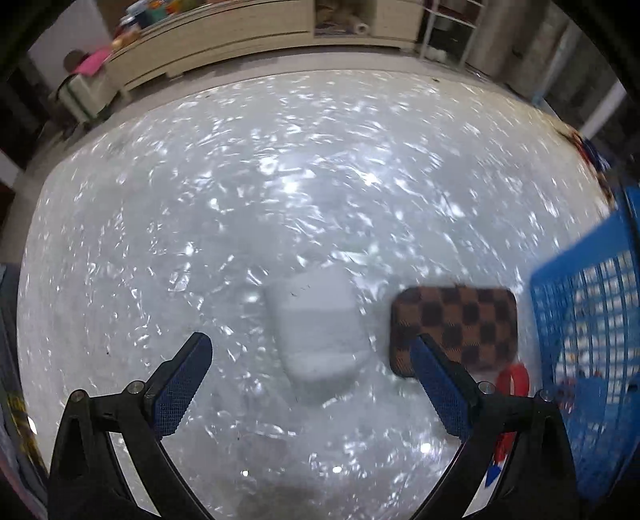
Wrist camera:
Which border of the frame, right or left, lies nearest the brown checked pouch?
Right.
If a hook dragged the brown checked pouch horizontally until it lined up with the picture's centre, would it move right or left?
Left.
